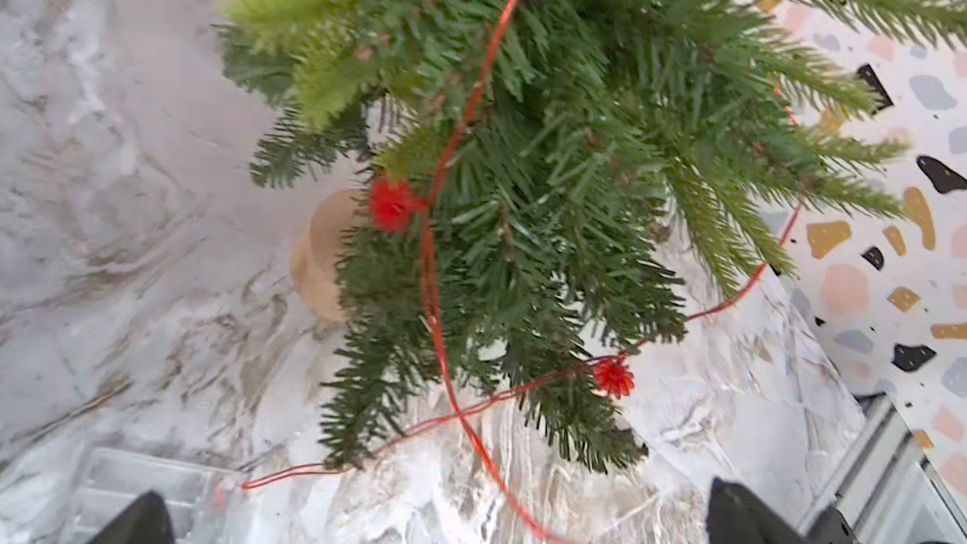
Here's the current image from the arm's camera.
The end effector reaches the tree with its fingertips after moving 6.1 cm right, 1.9 cm up and 10.9 cm forward.
